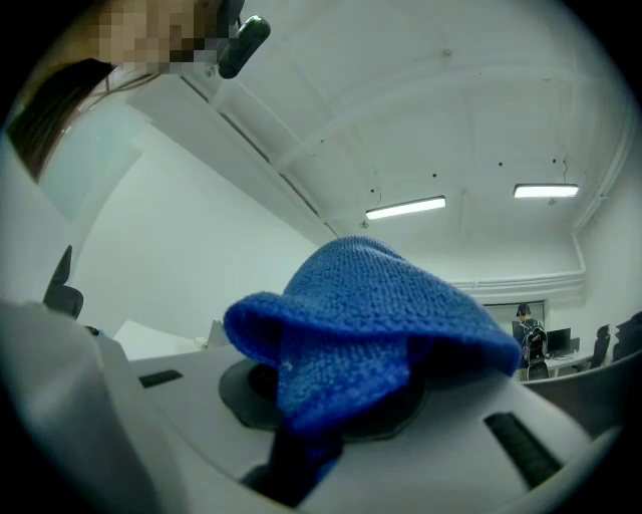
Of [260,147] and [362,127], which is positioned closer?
[362,127]

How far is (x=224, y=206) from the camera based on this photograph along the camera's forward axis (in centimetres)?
161.4

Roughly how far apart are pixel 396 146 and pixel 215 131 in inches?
106.65

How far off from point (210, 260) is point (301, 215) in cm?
196.1

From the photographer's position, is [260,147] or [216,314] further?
[260,147]

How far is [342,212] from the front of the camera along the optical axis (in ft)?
9.659

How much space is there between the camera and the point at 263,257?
201.9 centimetres

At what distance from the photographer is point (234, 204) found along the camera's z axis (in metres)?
1.732

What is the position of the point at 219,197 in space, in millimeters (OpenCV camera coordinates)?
(-1315, -722, 1568)

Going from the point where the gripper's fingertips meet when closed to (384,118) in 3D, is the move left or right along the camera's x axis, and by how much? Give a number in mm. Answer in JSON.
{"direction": "right", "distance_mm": 736}

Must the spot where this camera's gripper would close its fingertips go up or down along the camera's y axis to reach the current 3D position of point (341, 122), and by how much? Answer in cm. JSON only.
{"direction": "up", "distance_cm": 170.0}

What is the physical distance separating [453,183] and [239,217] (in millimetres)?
3196

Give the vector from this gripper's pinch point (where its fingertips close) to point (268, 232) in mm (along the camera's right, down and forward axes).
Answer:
(-845, -400, 2030)

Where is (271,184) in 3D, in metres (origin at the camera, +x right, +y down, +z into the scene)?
(-0.978, -1.282, 2.470)

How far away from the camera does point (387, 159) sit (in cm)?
193.2

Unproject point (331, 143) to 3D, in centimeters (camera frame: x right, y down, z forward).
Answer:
(7.9, -167.2, 193.9)

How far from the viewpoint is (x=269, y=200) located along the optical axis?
2.410m

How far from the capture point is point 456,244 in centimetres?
241.3

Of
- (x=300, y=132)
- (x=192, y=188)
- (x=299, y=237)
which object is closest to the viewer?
(x=192, y=188)

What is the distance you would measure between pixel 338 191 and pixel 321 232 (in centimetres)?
104.0

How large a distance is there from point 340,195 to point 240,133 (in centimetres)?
213.9

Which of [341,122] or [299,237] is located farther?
[299,237]

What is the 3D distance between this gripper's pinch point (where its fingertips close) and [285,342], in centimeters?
5.9

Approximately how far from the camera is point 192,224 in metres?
1.296

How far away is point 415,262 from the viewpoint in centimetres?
285.9

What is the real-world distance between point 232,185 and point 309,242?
5.279ft

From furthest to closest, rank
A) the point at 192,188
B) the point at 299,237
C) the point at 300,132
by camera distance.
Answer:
the point at 299,237, the point at 300,132, the point at 192,188
